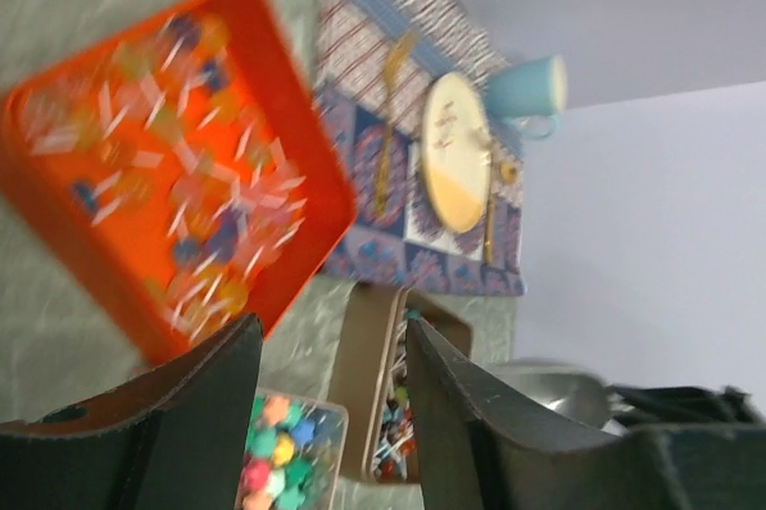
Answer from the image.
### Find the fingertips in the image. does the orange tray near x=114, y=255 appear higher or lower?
higher

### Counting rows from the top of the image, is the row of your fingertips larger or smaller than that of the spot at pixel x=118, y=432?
smaller

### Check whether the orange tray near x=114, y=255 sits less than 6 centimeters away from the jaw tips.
no

